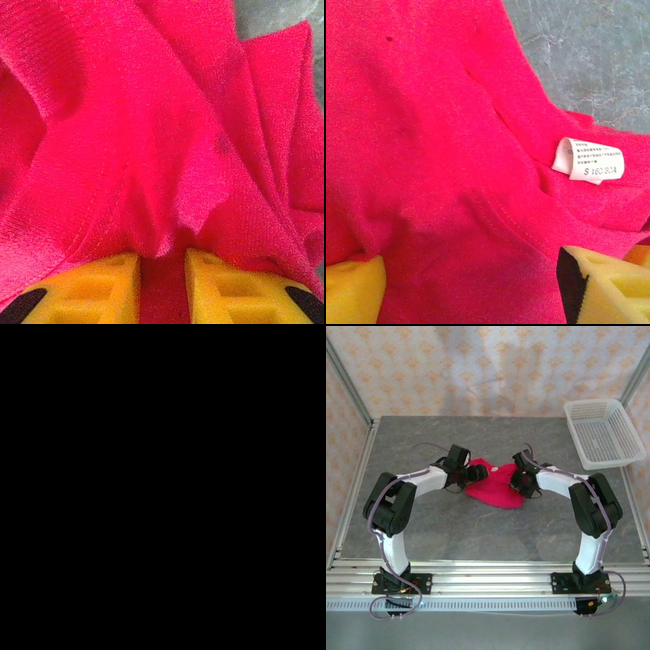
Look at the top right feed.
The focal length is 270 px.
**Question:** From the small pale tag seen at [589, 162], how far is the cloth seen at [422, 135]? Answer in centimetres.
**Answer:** around 8.1 cm

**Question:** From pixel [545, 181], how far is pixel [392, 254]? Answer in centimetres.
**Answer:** around 7.4 cm

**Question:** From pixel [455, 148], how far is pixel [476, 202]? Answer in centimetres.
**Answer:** around 2.3 cm

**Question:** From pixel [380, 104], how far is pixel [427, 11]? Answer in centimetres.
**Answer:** around 4.6 cm

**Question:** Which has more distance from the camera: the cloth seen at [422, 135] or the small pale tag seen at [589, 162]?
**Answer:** the small pale tag

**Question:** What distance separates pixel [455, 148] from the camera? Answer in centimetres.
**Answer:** around 10.3 cm

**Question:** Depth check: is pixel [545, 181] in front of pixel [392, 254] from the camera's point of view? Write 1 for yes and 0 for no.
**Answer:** 0

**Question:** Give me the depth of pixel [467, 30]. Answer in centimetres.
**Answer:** around 11.7 cm

